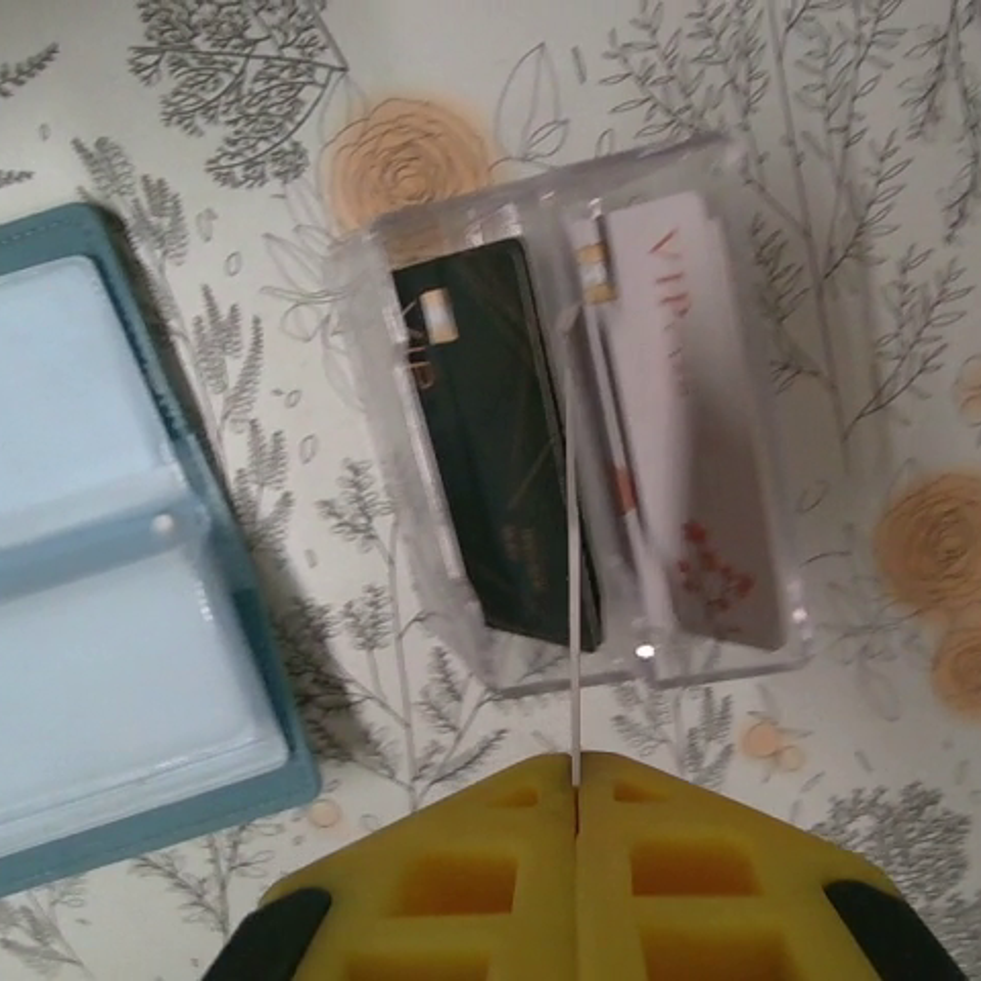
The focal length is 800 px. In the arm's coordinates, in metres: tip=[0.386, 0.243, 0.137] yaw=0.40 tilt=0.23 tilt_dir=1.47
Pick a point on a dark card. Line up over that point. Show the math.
Dark card: at (497, 440)
Going straight down, the gripper lands at: (525, 561)
Gap right in the picture ≈ -0.005 m
Gap up in the picture ≈ 0.027 m
Picture right, in the arm's axes = (cos(yaw), sin(yaw)) = (cos(0.40), sin(0.40)) = (0.921, 0.389)
Picture up, in the arm's axes = (-sin(yaw), cos(yaw)) = (-0.389, 0.921)
Move = gap right · picture right + gap up · picture up = -0.005 · (0.921, 0.389) + 0.027 · (-0.389, 0.921) = (-0.015, 0.023) m
New position = tip + move = (0.386, 0.243) + (-0.015, 0.023) = (0.371, 0.266) m
Distance to move = √((-0.015)² + 0.023²) = 0.027 m
Lined up already (within 0.02 m)? 0.027 ≥ 0.02, so no
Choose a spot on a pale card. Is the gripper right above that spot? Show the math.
Pale card: at (702, 430)
Going straight down, the gripper lands at: (525, 561)
Gap right in the picture ≈ 0.034 m
Gap up in the picture ≈ 0.031 m
Picture right, in the arm's axes = (cos(yaw), sin(yaw)) = (cos(0.40), sin(0.40)) = (0.921, 0.389)
Picture up, in the arm's axes = (-sin(yaw), cos(yaw)) = (-0.389, 0.921)
Move = gap right · picture right + gap up · picture up = 0.034 · (0.921, 0.389) + 0.031 · (-0.389, 0.921) = (0.019, 0.042) m
New position = tip + move = (0.386, 0.243) + (0.019, 0.042) = (0.405, 0.285) m
Distance to move = √(0.019² + 0.042²) = 0.046 m
Lined up (within 0.02 m)? 0.046 ≥ 0.02, so no
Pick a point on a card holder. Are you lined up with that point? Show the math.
Card holder: at (68, 552)
Going straight down, the gripper lands at: (525, 561)
Gap right in the picture ≈ -0.111 m
Gap up in the picture ≈ -0.002 m
Picture right, in the arm's axes = (cos(yaw), sin(yaw)) = (cos(0.40), sin(0.40)) = (0.921, 0.389)
Picture up, in the arm's axes = (-sin(yaw), cos(yaw)) = (-0.389, 0.921)
Move = gap right · picture right + gap up · picture up = -0.111 · (0.921, 0.389) + (-0.002) · (-0.389, 0.921) = (-0.101, -0.045) m
New position = tip + move = (0.386, 0.243) + (-0.101, -0.045) = (0.285, 0.198) m
Distance to move = √((-0.101)² + (-0.045)²) = 0.111 m
Lined up (within 0.02 m)? 0.111 ≥ 0.02, so no
